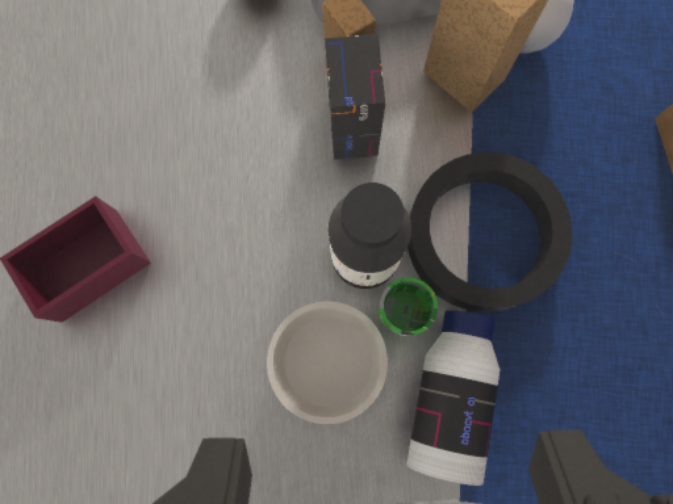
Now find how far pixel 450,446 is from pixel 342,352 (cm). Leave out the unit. 9
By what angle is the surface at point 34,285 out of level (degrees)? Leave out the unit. 90
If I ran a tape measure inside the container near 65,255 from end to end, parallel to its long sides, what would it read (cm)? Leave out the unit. 6
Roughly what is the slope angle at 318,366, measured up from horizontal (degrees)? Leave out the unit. 0
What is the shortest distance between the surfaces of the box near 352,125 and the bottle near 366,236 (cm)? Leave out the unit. 5
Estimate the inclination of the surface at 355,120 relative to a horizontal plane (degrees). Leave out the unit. 90
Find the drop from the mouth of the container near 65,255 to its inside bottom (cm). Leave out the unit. 3
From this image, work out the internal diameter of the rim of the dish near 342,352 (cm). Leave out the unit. 6
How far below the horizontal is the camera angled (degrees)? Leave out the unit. 78
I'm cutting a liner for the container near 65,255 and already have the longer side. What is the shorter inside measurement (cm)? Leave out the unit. 4
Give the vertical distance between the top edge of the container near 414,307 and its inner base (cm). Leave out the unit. 3
